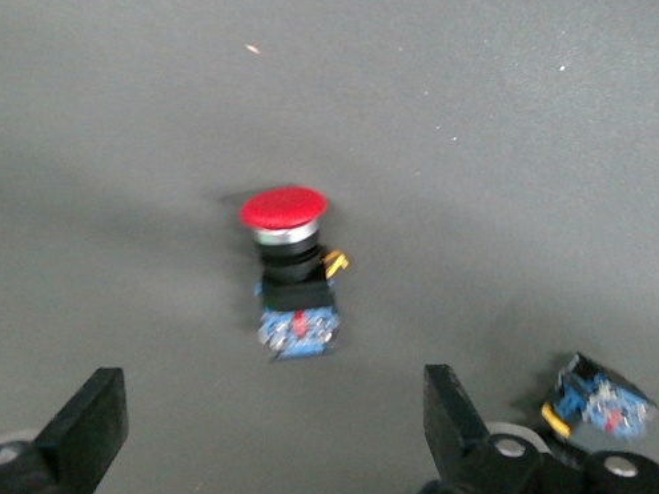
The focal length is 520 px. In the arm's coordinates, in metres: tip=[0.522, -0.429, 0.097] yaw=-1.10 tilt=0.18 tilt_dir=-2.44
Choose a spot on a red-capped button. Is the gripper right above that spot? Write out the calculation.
Red-capped button: pixel (286, 266)
Spot straight below the gripper: (279, 301)
Error right in the picture: about 0.004 m
Error up in the picture: about 0.017 m
Picture right, in the arm's axes = (cos(yaw), sin(yaw)) = (cos(-1.10), sin(-1.10)) = (0.454, -0.891)
Picture up, in the arm's axes = (-sin(yaw), cos(yaw)) = (0.891, 0.454)
Move = error right * picture right + error up * picture up = 0.004 * (0.454, -0.891) + 0.017 * (0.891, 0.454) = (0.017, 0.004) m
New position = tip + move = (0.522, -0.429) + (0.017, 0.004) = (0.539, -0.425) m
Length of the move = sqrt(0.017^2 + 0.004^2) = 0.017 m
Lined up (within 0.02 m)? 0.017 < 0.02, so yes
